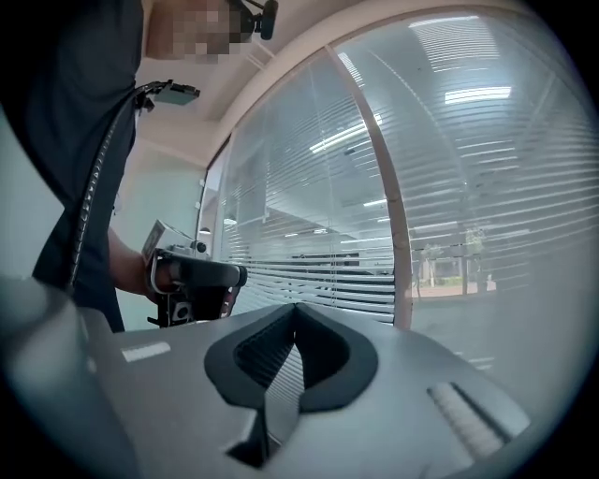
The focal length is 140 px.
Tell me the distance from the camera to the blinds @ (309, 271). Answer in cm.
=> 44.4
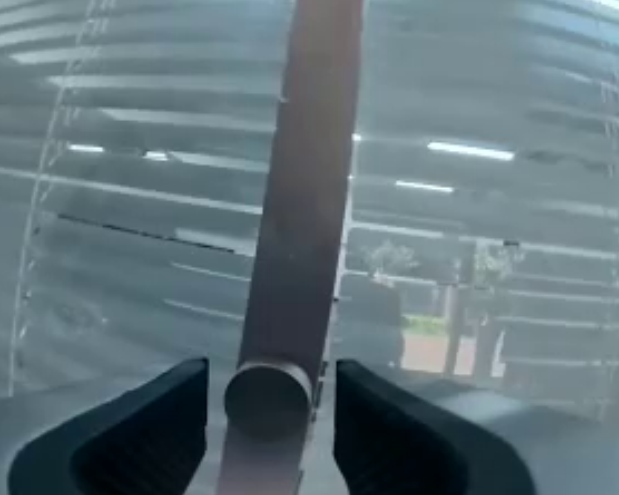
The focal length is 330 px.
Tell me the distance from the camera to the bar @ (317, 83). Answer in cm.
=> 10.3
